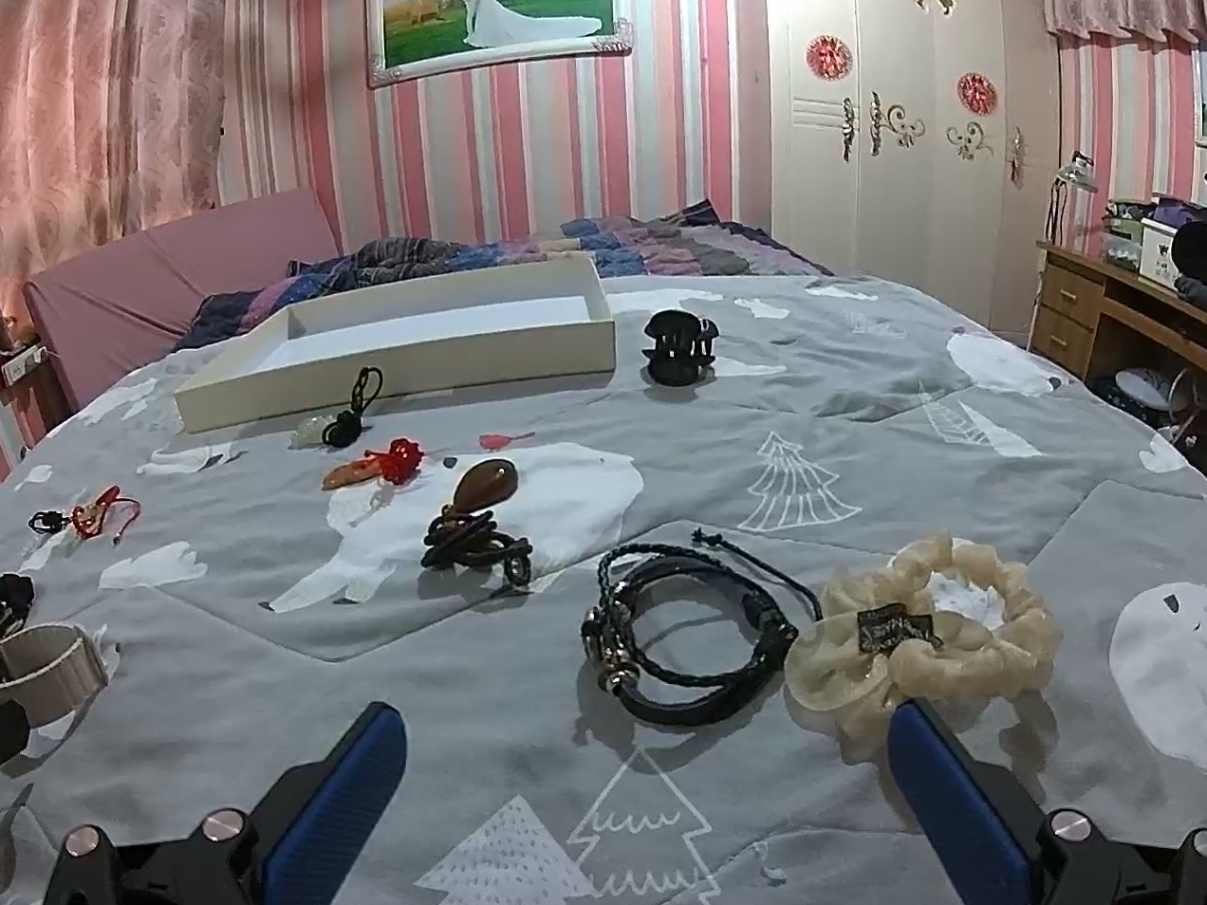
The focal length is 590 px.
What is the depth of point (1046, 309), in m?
1.87
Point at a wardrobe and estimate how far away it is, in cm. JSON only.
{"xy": [897, 68], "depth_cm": 177.6}
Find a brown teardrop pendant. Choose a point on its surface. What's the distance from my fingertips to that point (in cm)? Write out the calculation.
Where the fingertips would meet: pixel (648, 692), depth ≈ 12.9 cm
Brown teardrop pendant: pixel (486, 484), depth ≈ 24.6 cm
Forward = object depth - fingertip depth = 24.6 - 12.9 = 11.7 cm
Right of the fingertips ≈ -6.9 cm
Down from the fingertips ≈ -5.7 cm
Total distance = √(forward² + right² + down²) = √(11.7² + (-6.9)² + (-5.7)²) = 14.7 cm
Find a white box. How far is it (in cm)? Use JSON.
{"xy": [343, 334], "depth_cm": 49.1}
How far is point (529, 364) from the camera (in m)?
0.35
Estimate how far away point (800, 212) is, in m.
2.20
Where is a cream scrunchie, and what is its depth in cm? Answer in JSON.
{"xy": [839, 680], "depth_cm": 15.6}
